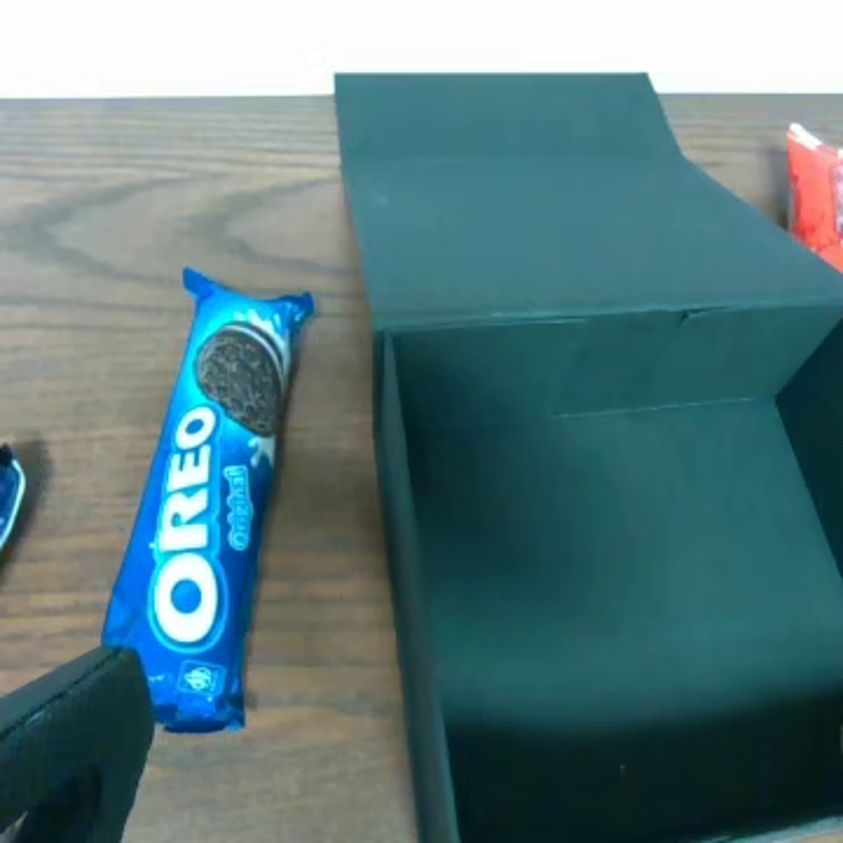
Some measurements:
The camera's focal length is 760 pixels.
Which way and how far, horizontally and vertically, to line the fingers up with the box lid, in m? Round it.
right: 0.02, up: 0.00
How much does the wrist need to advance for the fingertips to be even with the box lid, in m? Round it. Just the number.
0.30
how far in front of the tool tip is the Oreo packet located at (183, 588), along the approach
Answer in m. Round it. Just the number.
0.14
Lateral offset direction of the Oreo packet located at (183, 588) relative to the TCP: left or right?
left
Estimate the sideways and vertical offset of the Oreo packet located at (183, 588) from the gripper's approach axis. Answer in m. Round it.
left: 0.11, down: 0.09
